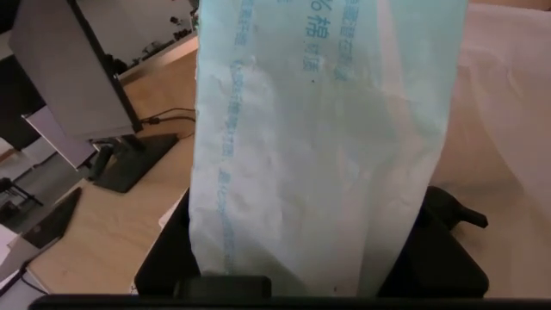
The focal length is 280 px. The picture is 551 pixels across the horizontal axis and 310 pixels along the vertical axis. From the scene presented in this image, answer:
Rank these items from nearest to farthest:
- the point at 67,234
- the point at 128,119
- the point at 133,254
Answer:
the point at 133,254
the point at 128,119
the point at 67,234

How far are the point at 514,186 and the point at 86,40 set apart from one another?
1.756 feet

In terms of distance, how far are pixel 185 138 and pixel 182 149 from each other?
5.6 cm

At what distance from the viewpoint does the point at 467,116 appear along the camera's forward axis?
0.658ft

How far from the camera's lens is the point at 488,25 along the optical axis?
0.515 feet

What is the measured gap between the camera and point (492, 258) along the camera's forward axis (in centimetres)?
16.3

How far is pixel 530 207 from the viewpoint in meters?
0.16

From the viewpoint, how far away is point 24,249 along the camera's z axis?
1.999 feet

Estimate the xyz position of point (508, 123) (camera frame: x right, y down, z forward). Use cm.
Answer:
(14.1, -2.0, 17.1)

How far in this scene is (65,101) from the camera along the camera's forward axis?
638mm

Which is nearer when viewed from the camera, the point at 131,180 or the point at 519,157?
the point at 519,157

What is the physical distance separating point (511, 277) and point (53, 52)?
72.9 cm

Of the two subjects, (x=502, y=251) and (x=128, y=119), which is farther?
(x=128, y=119)

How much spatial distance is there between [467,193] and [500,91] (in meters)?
0.07

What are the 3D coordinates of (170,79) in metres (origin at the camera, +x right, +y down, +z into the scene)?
(-0.262, -0.192, 0.706)

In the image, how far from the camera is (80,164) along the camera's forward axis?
113.3 cm

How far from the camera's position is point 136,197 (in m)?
0.54

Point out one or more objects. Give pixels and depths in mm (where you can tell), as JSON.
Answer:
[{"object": "soft pack", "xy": [327, 147]}, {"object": "limp shopping bag", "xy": [509, 102], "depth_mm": 169}]
